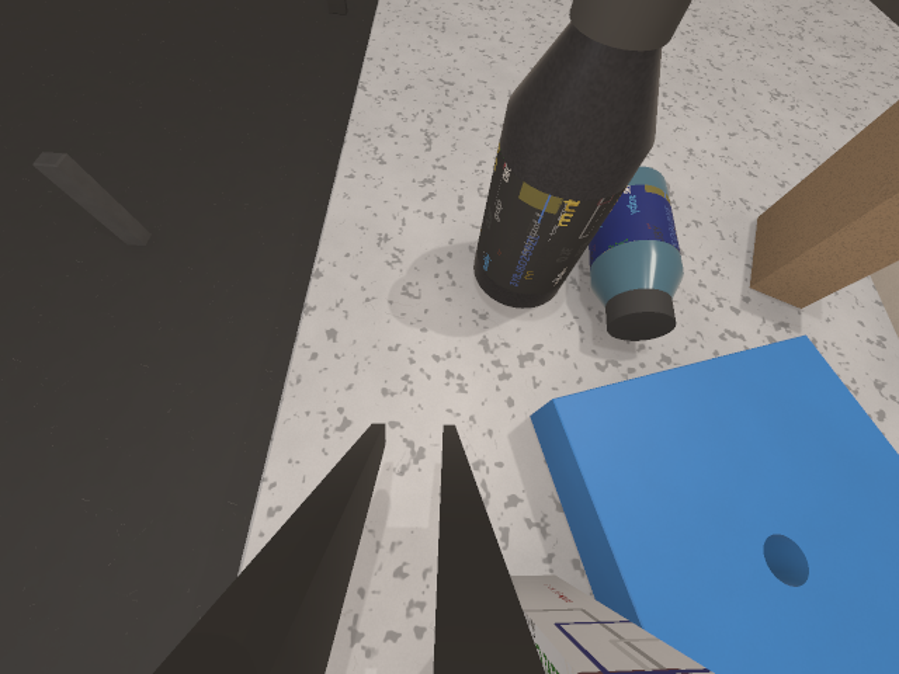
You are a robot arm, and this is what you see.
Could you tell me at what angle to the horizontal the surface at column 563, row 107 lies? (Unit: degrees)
61°
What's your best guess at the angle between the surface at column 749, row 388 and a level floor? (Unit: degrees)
0°
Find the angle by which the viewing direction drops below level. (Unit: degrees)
64°
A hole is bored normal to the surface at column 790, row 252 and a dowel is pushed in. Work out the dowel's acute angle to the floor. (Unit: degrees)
0°
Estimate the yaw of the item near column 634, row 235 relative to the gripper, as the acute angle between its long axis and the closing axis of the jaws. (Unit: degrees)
83°
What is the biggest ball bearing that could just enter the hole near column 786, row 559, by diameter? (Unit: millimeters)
15 millimeters
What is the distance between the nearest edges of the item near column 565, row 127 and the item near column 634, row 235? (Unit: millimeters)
9 millimeters
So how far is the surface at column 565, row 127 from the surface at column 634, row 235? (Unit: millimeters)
84 millimeters
